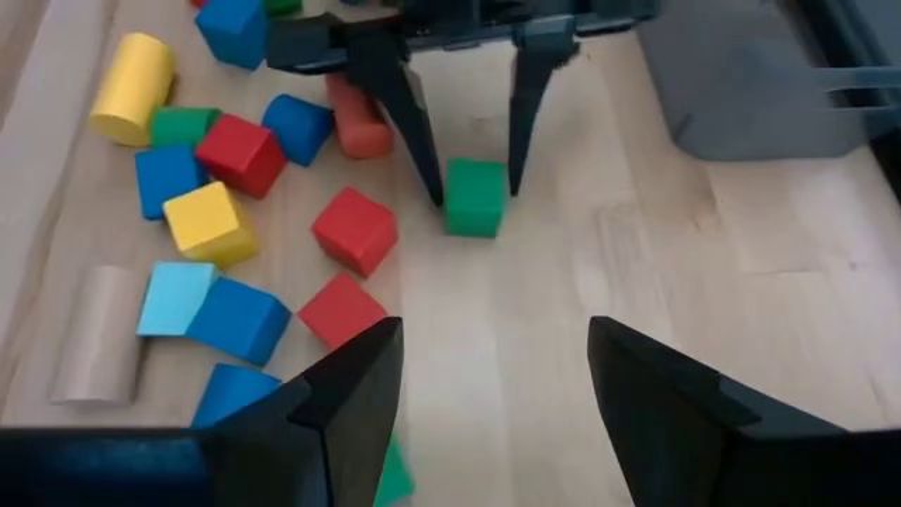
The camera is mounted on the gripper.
I'd like the real length of the yellow block near [138, 78], please. Use cm. No need to be exact. Return JSON.
Answer: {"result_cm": 7}
For the green cube near [476, 178], is its width over 1 centimeter? Return JSON.
Answer: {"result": true}
How far does the camera sit from the yellow cube near [207, 220], in cm? No need to be exact. Return JSON.
Answer: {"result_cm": 22}
I'd like to know the distance between the green cube near [476, 178] and the yellow block near [138, 78]. Use cm. No need to be exact. Return JSON.
Answer: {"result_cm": 20}
